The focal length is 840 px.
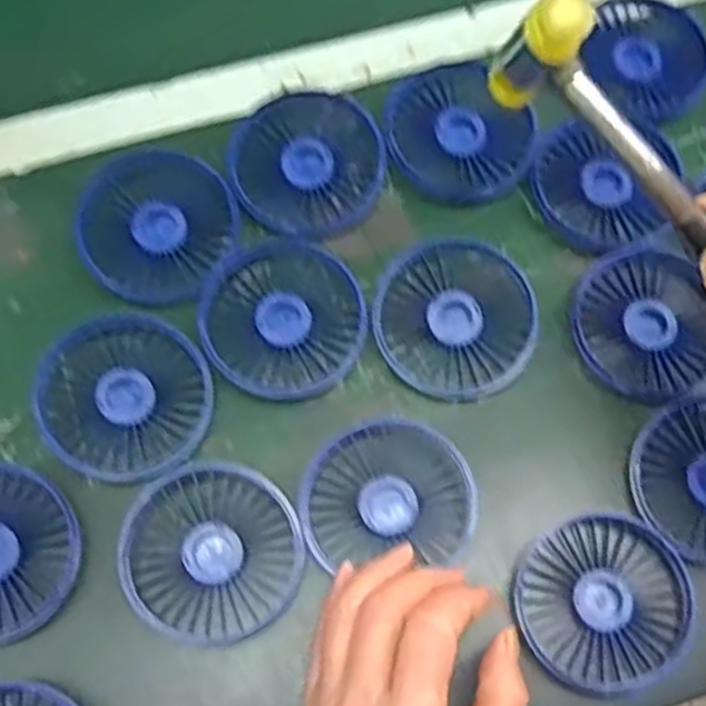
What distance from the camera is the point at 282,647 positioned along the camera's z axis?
40.2 cm

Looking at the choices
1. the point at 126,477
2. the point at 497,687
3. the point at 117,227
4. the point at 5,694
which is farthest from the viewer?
the point at 117,227

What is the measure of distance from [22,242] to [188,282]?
0.327ft

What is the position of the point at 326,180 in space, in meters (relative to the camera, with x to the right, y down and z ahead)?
(-0.015, -0.097, 0.496)

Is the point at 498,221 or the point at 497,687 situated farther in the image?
the point at 498,221

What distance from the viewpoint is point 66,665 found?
406mm

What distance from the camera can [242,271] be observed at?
47.3cm

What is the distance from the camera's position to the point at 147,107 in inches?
21.04

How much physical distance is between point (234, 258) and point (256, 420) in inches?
3.68

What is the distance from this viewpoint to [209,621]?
1.331ft

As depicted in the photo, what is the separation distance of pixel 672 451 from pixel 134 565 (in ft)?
0.93

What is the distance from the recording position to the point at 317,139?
502 millimetres

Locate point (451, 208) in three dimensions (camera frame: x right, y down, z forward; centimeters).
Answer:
(5.8, -8.3, 49.8)

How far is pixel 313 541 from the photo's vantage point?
41.7 cm

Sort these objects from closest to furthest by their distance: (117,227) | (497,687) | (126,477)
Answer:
(497,687)
(126,477)
(117,227)

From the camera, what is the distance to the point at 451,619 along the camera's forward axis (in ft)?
1.09

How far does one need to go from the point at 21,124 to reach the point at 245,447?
0.24 meters

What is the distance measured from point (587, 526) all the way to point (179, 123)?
0.34 meters

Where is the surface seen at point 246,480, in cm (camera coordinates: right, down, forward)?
(-5.4, 6.5, 42.0)

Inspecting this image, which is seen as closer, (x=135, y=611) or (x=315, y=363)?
(x=135, y=611)

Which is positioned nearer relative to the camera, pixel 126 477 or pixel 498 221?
pixel 126 477

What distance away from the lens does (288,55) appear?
549 mm

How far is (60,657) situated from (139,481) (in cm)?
9.5
